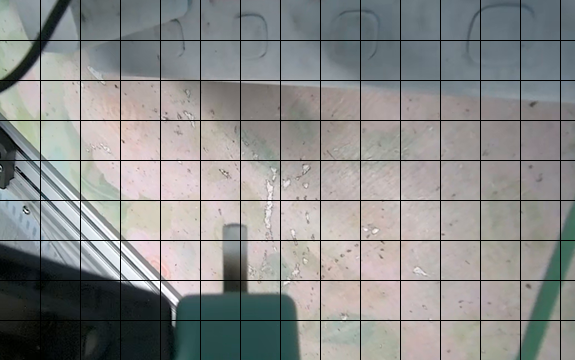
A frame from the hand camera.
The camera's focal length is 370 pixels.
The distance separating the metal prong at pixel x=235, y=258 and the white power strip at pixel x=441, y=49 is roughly 4 inches.
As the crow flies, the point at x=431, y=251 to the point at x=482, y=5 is 4 inches.
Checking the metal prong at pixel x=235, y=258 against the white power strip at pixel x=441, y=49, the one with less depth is the metal prong.
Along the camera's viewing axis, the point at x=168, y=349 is 3 inches out.
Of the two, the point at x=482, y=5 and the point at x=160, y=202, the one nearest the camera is the point at x=482, y=5.
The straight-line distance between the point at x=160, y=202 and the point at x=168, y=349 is 8 inches.
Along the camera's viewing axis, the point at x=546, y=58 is 5 inches out.
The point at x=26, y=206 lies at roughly 14 inches from the camera.
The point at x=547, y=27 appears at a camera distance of 5 inches.
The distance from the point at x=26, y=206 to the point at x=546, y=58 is 17 inches.
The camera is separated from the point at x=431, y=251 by 8 inches.
